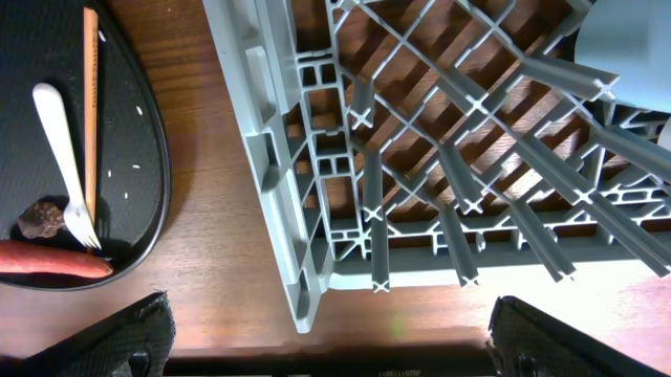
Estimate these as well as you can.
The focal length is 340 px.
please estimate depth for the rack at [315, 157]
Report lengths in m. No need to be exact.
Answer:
Roughly 0.26 m
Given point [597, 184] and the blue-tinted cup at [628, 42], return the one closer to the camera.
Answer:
The blue-tinted cup at [628, 42]
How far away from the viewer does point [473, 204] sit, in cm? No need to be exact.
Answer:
Roughly 18 cm
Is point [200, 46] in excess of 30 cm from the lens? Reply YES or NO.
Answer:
NO
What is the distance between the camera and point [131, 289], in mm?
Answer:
Roughly 377 mm
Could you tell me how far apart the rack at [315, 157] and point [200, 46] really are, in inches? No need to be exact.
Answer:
Roughly 5 in
